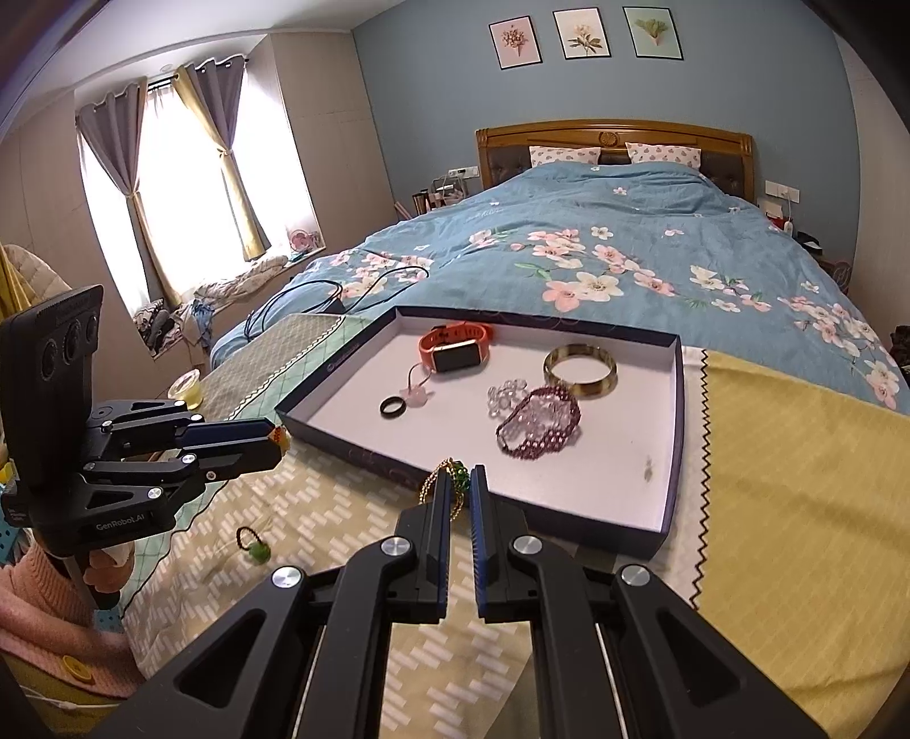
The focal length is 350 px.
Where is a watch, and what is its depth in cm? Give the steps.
Location: (453, 347)
Endpoints: (419, 353), (489, 340)
Span in the image = √((489 − 419)² + (353 − 340)²) = 71 px
Physical span ≈ 6.4 cm
Distance = focal length × physical span ÷ span in the image = 350 × 6.4 ÷ 71 = 31.5 cm
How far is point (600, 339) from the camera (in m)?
0.29
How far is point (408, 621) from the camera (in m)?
0.07
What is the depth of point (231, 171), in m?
1.73
